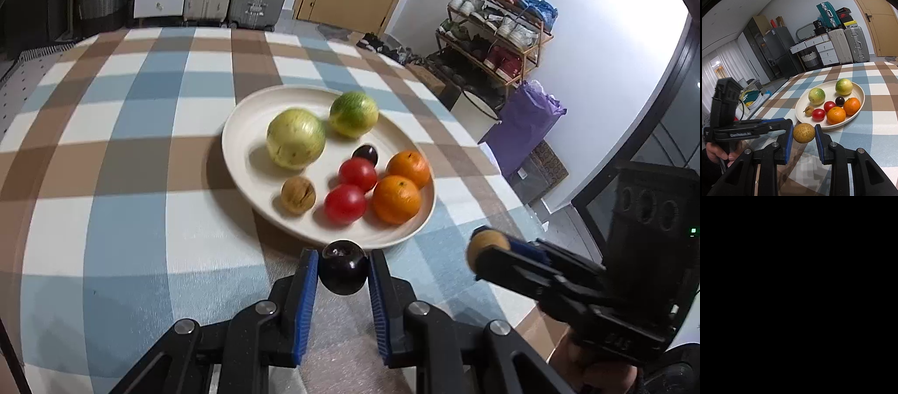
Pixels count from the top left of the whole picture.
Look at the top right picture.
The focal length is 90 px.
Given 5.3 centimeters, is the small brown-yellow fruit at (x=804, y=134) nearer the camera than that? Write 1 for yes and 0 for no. 0
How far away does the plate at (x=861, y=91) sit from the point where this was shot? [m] The camera is 0.203 meters from the plate at (x=861, y=91).
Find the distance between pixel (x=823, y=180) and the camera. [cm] Somewhere near 10.4 centimeters.
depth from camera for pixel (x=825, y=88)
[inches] 12.6 inches from the camera.
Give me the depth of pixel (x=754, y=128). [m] About 0.127 meters from the camera.
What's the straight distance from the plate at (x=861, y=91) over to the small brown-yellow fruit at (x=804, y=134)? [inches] Roughly 7.6 inches.
